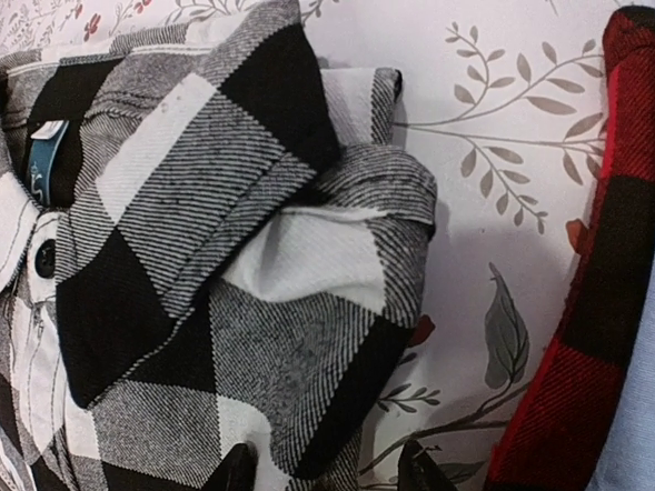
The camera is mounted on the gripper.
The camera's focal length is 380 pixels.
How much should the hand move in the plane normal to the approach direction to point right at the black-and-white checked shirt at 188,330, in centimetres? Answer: left by 3.1; up by 3.9
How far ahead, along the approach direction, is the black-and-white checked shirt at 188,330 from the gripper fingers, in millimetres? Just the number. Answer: 5
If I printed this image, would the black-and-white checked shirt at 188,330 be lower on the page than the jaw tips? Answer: no
